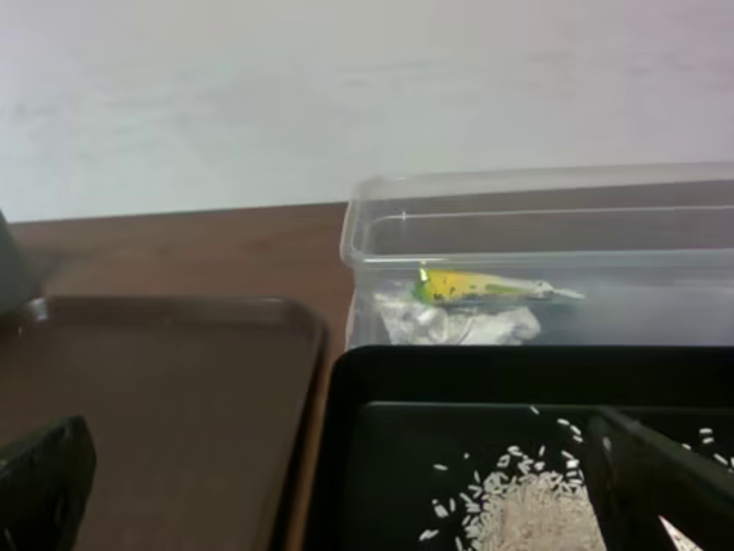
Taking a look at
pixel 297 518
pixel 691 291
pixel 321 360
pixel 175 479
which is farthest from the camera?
pixel 691 291

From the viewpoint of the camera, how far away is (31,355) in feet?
1.255

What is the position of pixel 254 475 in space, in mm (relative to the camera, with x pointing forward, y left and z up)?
(282, 65, -115)

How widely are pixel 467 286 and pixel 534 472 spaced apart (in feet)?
0.379

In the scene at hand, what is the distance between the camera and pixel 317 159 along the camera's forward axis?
0.591 m

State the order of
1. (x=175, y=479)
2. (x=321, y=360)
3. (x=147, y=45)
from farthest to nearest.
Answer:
1. (x=147, y=45)
2. (x=321, y=360)
3. (x=175, y=479)

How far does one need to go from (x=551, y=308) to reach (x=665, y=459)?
294 millimetres

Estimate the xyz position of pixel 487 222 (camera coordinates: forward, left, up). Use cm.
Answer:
(39.9, -9.3, 4.1)

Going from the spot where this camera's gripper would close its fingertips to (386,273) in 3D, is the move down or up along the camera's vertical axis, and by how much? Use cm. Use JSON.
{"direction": "up", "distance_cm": 3.6}

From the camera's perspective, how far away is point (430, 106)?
56.1 centimetres

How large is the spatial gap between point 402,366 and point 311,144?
35.1 cm

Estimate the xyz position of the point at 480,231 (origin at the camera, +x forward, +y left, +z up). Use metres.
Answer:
(0.401, -0.089, 0.034)

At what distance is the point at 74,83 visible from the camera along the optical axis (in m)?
0.542

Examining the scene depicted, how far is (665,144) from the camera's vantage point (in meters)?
0.584

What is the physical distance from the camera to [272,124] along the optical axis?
0.569 metres

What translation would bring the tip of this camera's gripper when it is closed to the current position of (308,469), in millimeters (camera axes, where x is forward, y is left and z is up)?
(191, 27, -78)

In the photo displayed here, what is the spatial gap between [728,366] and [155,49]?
579 mm

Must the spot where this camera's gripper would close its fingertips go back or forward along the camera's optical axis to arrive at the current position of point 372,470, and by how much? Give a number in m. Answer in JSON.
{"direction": "forward", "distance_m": 0.187}

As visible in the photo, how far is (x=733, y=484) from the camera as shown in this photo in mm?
68

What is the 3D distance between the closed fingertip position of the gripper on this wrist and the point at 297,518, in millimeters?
192

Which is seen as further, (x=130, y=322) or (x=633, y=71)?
(x=633, y=71)

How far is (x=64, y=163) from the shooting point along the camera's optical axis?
0.589 metres

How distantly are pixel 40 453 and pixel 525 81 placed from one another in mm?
573

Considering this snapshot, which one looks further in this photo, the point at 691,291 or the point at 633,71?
the point at 633,71

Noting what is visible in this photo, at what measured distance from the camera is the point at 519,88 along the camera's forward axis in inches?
21.74

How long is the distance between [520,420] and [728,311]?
20.3 centimetres

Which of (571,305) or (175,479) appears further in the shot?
(571,305)
